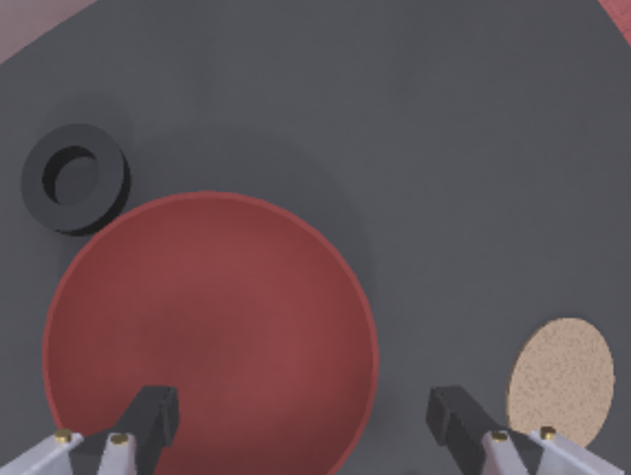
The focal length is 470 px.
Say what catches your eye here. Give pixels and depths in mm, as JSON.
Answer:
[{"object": "coaster", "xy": [561, 381], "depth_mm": 263}, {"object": "bowl", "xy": [226, 345], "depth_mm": 230}]

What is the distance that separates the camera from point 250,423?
0.740 ft

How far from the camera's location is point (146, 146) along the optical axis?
0.793 feet

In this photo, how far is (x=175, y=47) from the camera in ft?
0.831

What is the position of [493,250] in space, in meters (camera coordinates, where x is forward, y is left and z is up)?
(0.270, -0.108, -0.006)

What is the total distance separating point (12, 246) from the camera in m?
0.219

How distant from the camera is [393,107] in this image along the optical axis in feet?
0.892

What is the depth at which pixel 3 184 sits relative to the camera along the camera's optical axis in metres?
0.223

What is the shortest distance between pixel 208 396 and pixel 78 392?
0.218 feet

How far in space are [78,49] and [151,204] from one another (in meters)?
0.126

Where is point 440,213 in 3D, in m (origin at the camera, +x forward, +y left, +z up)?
(0.267, -0.073, 0.015)

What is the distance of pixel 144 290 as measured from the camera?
0.224 metres

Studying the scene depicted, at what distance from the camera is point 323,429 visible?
0.714 feet
